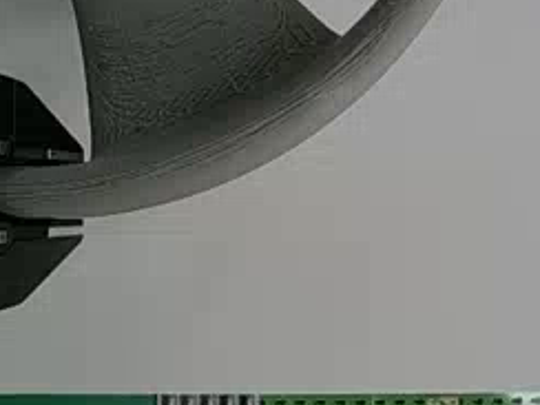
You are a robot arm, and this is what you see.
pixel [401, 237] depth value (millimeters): 323
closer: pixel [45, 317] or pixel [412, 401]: pixel [45, 317]
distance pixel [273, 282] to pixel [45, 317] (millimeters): 157
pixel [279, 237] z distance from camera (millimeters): 324
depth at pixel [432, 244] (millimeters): 322
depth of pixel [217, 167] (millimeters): 126
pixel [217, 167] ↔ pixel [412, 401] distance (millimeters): 1242
